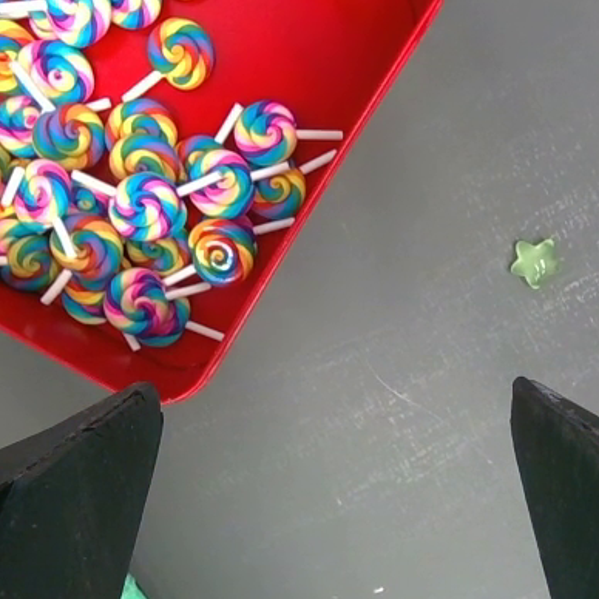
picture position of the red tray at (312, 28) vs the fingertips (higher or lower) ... higher
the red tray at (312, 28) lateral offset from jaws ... left by 0.9cm
